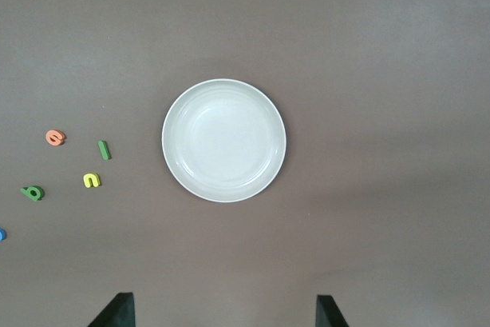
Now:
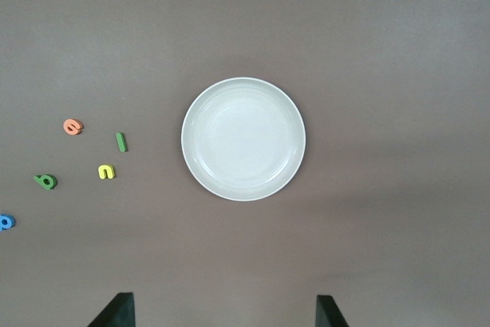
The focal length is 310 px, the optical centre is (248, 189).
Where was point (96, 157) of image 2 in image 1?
[80, 167]
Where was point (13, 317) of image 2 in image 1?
out of view
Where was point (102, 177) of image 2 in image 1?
[88, 186]
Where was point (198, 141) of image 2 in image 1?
[179, 145]
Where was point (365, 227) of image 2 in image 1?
[353, 222]
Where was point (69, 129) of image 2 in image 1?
[52, 139]
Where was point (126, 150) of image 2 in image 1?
[109, 158]
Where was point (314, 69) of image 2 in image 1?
[290, 67]
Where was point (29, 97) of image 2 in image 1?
[11, 111]
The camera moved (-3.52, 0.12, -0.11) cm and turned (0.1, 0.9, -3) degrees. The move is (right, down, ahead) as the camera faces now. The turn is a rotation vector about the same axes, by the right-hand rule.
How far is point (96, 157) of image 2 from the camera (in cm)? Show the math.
Same point in image 1: (80, 167)
Lens distortion: small
Without the rotation = (80, 167) rotated by (-0.1, -0.9, 3) degrees = (75, 158)
Shift in x = 75 − 96 = -21 px
Pixels from centre = 75 − 248 = -173 px
Depth = (focal length × move right − pixels from centre × move ahead) ÷ shift = (310 × (-3.52) − (-173) × (-0.11)) ÷ (-21) = (-1091.2 − 19.03) ÷ (-21) = -1110.23 ÷ (-21) = 52.9 cm
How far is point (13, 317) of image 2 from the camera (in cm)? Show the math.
Same point in image 1: out of view, so can't triangulate
Depth ≈ 63.4 cm
